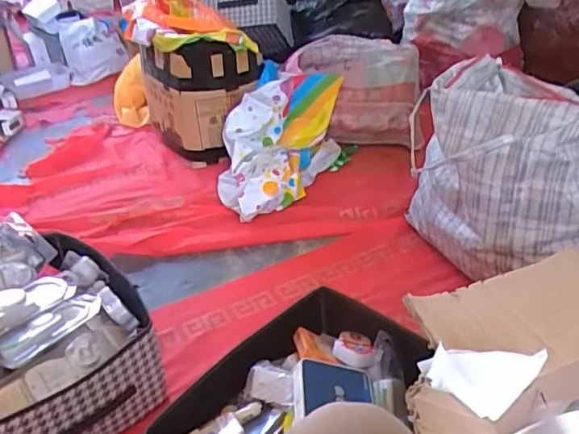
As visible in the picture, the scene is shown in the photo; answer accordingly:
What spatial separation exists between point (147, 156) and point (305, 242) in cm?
78.8

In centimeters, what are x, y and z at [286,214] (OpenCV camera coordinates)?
(-0.8, -0.6, 152.2)

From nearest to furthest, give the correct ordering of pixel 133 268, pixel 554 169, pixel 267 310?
pixel 554 169, pixel 267 310, pixel 133 268

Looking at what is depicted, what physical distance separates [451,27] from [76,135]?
4.770 feet

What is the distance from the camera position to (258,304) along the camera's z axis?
124.7 cm

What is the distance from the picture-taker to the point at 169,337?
1177mm

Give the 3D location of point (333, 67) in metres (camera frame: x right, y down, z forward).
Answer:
(0.153, -0.519, 1.873)

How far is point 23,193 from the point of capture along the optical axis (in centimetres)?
168.9

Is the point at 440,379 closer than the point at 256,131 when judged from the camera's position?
Yes

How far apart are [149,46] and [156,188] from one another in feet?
1.699

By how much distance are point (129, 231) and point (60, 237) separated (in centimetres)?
32.4

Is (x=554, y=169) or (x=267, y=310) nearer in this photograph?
(x=554, y=169)

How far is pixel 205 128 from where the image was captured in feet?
5.882

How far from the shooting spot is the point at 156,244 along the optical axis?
1.438m

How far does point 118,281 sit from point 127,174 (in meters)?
0.849

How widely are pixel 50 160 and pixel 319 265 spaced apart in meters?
1.100

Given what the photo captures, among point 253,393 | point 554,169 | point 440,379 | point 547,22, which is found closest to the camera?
point 440,379

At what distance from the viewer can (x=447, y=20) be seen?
1.888m

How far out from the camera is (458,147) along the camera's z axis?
3.432 ft

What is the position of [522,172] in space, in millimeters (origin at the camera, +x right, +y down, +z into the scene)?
(419, -80, 967)

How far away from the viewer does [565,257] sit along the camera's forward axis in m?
0.724

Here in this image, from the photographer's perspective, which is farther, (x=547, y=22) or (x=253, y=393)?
(x=547, y=22)

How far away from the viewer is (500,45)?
1927 millimetres
